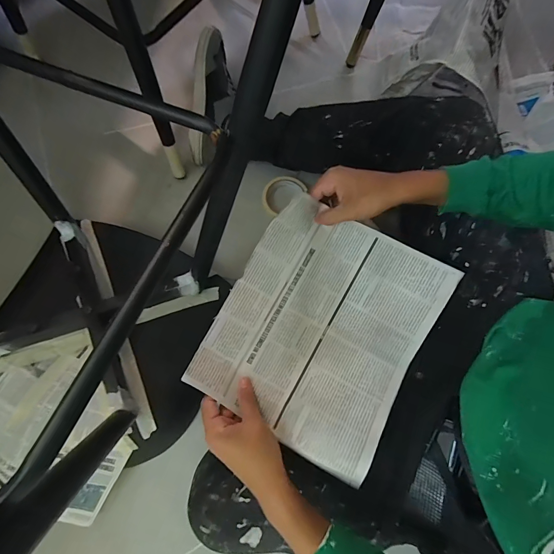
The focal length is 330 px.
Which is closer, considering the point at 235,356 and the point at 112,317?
the point at 235,356

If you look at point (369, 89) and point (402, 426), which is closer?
point (402, 426)

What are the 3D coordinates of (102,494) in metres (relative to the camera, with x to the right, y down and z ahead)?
(-0.289, 0.359, 0.553)

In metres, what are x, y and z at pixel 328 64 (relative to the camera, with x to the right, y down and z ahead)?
(0.124, -0.510, 0.801)

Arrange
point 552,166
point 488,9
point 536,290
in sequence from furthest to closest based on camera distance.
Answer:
point 488,9 → point 536,290 → point 552,166

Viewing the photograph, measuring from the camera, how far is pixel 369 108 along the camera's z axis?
0.602 meters

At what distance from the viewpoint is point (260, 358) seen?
0.458 m

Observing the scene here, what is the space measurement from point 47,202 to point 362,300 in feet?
1.761

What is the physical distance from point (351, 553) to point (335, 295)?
290 mm

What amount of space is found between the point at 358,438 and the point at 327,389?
2.73 inches

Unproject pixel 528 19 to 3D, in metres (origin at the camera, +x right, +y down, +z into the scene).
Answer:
(0.646, -0.660, 0.858)

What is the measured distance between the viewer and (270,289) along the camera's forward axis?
47.2cm

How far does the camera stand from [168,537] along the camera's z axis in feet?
1.882

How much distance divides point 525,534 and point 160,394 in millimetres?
541

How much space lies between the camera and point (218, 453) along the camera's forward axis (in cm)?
39.9

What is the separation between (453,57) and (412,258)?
0.309 meters

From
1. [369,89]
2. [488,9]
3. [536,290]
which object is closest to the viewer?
[536,290]

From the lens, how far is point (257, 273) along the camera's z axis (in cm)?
47.2

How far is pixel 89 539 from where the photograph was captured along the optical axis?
0.550 metres

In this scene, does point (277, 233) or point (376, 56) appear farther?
point (376, 56)

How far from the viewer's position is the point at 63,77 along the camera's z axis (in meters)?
0.348

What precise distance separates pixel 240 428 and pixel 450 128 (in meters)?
0.523

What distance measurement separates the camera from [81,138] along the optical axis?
2.483 ft
